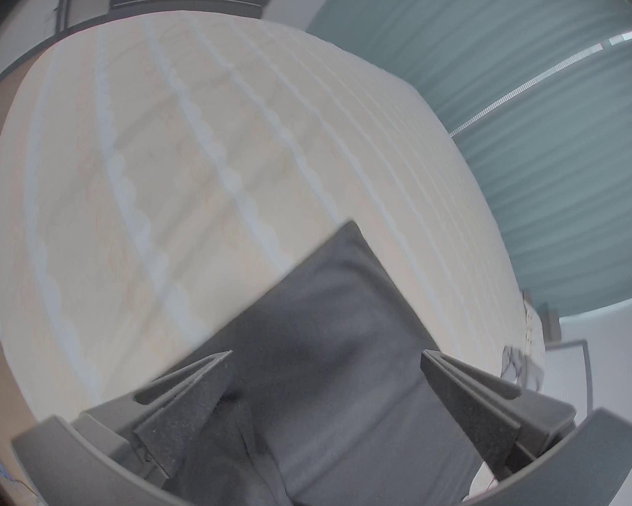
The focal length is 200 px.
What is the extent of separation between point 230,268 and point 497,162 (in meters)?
1.57

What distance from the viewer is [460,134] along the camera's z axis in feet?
3.27

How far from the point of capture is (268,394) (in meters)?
0.11

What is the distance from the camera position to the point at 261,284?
13.7cm

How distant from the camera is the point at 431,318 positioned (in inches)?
8.93

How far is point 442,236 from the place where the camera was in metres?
0.32

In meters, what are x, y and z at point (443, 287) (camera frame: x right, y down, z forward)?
(0.196, 0.052, 0.267)

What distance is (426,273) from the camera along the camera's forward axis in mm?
250

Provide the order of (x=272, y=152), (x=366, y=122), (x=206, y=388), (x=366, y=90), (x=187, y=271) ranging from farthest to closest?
(x=366, y=90), (x=366, y=122), (x=272, y=152), (x=187, y=271), (x=206, y=388)

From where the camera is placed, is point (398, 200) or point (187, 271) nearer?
point (187, 271)

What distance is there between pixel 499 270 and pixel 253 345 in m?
0.86

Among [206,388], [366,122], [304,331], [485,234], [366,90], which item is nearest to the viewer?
[206,388]

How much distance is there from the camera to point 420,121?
1.816ft

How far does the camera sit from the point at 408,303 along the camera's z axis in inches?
7.90

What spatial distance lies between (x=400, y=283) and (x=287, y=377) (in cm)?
15.7

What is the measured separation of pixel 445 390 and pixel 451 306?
26.2 cm

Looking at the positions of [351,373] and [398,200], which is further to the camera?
[398,200]

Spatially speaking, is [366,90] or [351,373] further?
[366,90]

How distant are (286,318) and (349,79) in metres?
0.49

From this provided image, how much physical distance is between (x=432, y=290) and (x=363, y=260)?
0.459 ft

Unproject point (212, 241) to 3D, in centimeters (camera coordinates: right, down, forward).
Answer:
(-7.1, -0.8, 12.8)

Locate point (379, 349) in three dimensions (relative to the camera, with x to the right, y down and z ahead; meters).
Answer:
(0.058, 0.089, 0.164)

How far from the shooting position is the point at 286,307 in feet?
0.45
